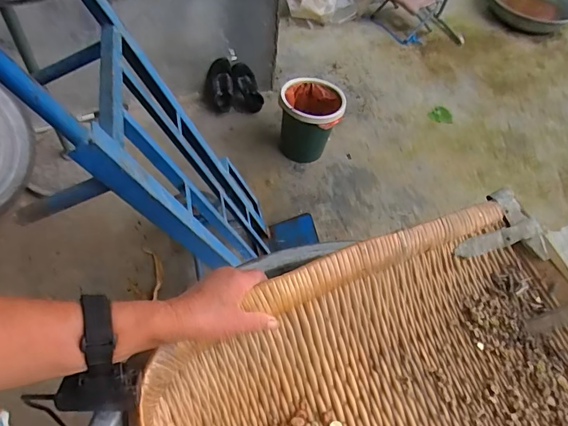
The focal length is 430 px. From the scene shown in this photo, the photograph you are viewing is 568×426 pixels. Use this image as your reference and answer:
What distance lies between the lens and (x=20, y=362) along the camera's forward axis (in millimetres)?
337

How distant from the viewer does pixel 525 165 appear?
1781 mm

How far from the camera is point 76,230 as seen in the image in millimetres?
1488

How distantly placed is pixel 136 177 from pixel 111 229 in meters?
0.902

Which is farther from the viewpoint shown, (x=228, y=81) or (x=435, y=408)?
(x=228, y=81)

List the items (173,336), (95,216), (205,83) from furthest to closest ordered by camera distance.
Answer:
(205,83) > (95,216) > (173,336)

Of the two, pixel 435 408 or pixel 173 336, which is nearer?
pixel 173 336

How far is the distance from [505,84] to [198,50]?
4.584 ft

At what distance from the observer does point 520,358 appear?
49.8 centimetres

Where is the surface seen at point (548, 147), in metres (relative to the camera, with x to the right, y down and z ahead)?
(1.110, -0.275, 1.789)

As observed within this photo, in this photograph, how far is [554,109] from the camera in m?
1.878

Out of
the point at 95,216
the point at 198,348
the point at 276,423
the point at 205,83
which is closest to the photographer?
the point at 198,348

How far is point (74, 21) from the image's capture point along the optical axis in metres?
1.308

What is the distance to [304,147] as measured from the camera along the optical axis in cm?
161.3

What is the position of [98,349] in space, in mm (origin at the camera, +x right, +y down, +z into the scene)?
(-160, 118, 368)

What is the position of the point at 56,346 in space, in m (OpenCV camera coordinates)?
(-0.187, 0.109, 0.351)

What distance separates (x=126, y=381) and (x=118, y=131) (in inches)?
18.11

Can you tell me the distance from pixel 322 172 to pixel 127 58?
960mm

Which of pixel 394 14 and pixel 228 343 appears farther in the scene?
pixel 394 14

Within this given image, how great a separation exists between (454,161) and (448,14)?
893 mm

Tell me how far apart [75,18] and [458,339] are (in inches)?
53.89

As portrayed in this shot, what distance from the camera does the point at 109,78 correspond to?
749 millimetres

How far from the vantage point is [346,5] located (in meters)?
2.015
